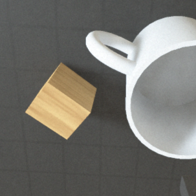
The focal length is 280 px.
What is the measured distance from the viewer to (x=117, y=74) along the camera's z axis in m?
0.262

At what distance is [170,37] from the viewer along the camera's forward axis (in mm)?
179

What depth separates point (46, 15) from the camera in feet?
0.807

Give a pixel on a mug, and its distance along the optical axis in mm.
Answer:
[182, 86], 256 mm

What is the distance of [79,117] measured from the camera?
23.0cm

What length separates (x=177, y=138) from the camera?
21.5 centimetres

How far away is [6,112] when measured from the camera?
29.1cm

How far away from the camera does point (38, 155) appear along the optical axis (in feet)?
1.022

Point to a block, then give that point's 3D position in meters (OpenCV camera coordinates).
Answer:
(63, 101), at (-0.027, 0.003, 0.226)

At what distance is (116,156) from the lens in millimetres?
302
